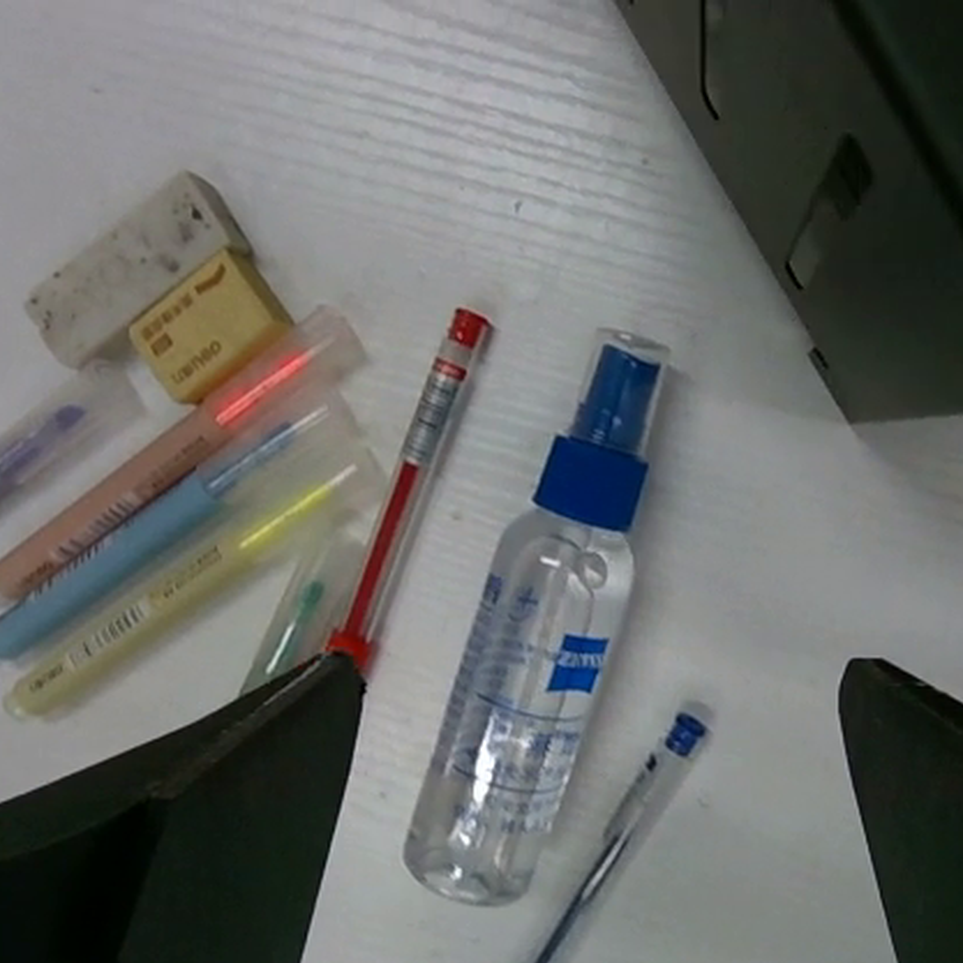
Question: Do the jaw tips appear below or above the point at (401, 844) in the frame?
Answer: Above

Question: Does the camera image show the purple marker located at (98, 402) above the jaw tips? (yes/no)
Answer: Yes

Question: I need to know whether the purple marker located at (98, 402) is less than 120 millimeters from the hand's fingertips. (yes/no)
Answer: No

